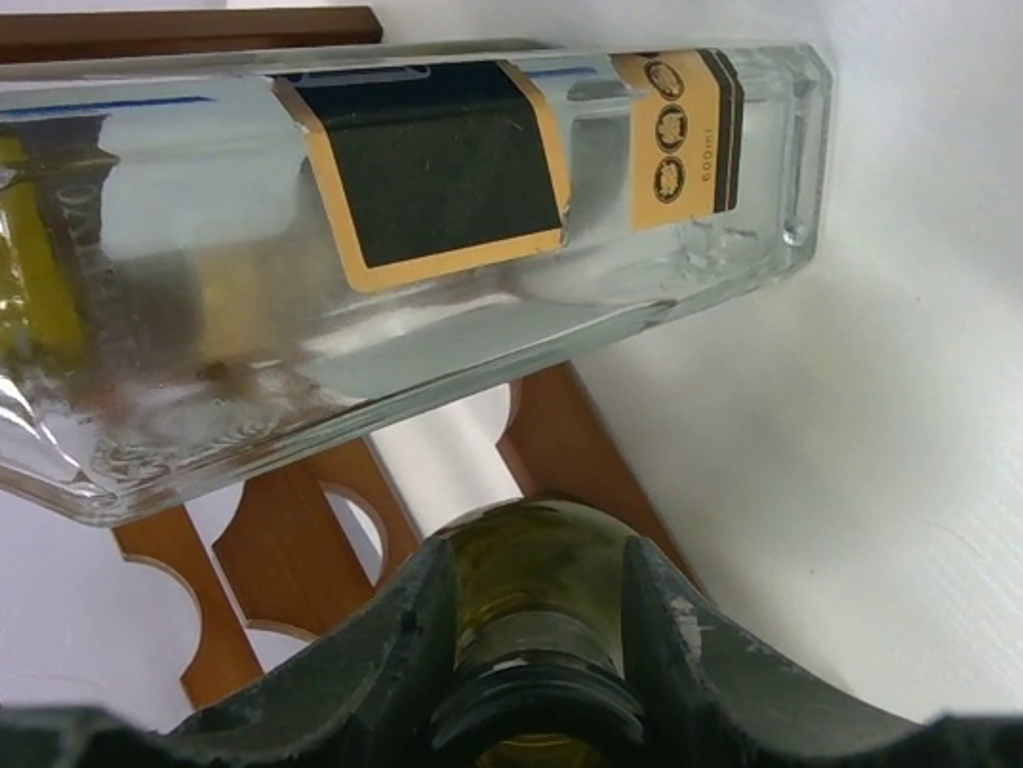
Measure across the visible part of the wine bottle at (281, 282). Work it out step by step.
Actual span ≈ 6.6 cm
Opposite edges: (269, 53), (291, 460)
Span in pixels = √((291 − 269)² + (460 − 53)²) = 408 px
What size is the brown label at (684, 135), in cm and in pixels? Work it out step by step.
Actual span ≈ 3.5 cm
Opposite edges: (675, 52), (693, 217)
Span in pixels = √((693 − 675)² + (217 − 52)²) = 166 px
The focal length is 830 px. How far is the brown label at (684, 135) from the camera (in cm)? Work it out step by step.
Distance from the camera = focal length × actual span / span in pixels = 830 × 3.5 / 166 = 17.5 cm
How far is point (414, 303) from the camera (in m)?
0.143
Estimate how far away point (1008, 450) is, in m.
0.205
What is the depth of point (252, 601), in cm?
24.4
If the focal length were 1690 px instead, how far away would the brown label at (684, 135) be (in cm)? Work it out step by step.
Distance from the camera = focal length × actual span / span in pixels = 1690 × 3.5 / 166 = 35.6 cm
